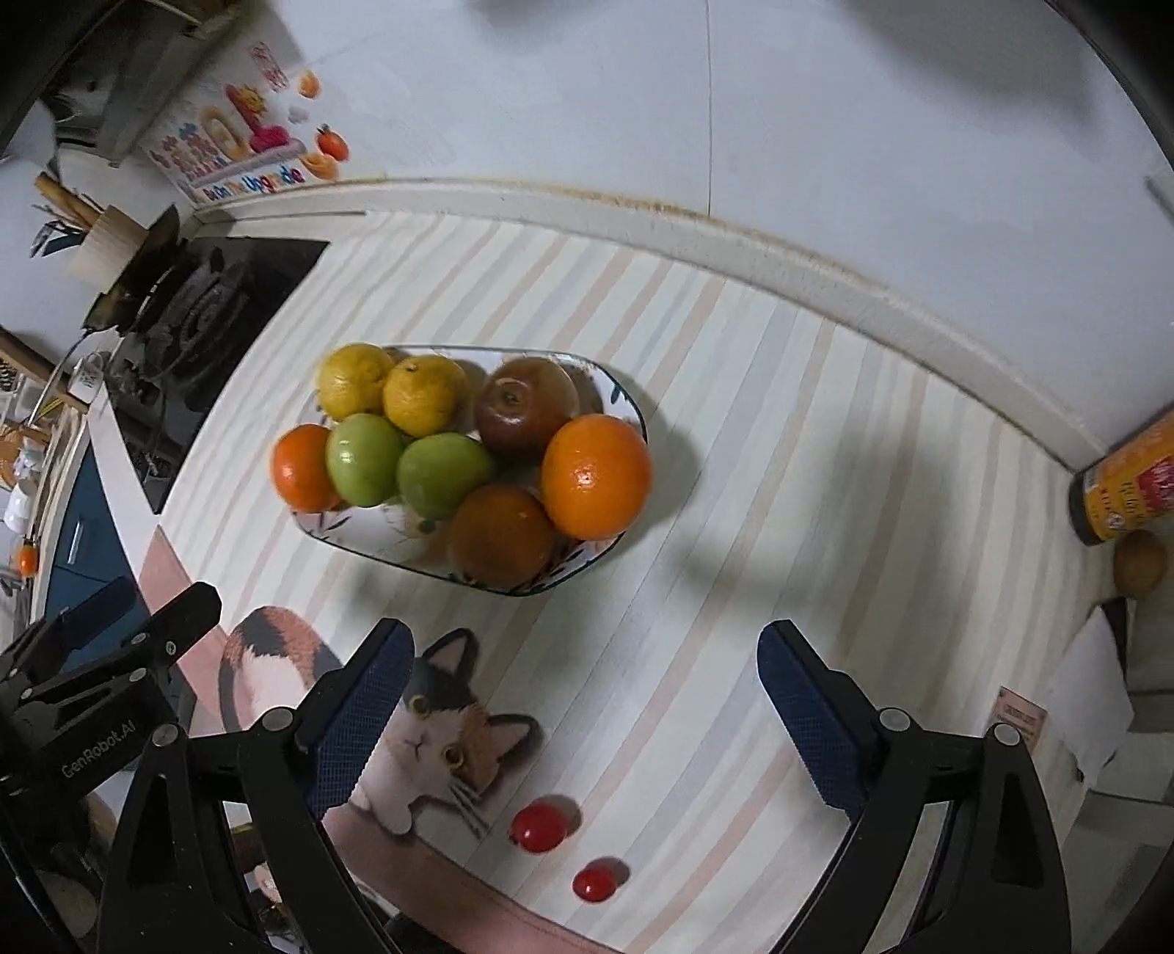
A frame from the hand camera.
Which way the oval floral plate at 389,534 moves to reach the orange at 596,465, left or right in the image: right.
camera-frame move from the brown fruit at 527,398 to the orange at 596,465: 3.6 cm to the right, 3.9 cm down and 2.9 cm back
